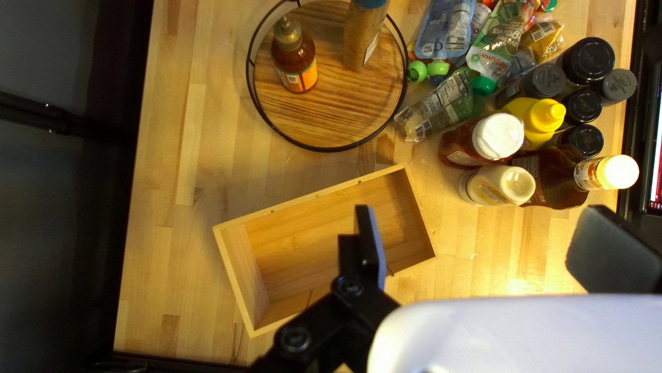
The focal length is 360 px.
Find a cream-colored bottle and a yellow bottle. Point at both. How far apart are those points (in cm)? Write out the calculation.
Cream-colored bottle: at (497, 185), depth ≈ 44.0 cm
Yellow bottle: at (541, 113), depth ≈ 43.1 cm
Gap across the image ≈ 9.8 cm
Depth gap = 44.0 - 43.1 = 0.9 cm
Distance = sqrt(gap across the image^2 + depth gap^2) = sqrt(9.8^2 + 0.9^2) = 9.8 cm
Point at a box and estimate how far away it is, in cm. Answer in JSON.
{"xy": [279, 241], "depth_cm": 56.2}
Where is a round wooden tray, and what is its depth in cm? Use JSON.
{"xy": [329, 118], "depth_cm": 55.1}
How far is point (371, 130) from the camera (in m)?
0.550
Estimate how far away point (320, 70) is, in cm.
55.1
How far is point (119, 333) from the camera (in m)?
0.576
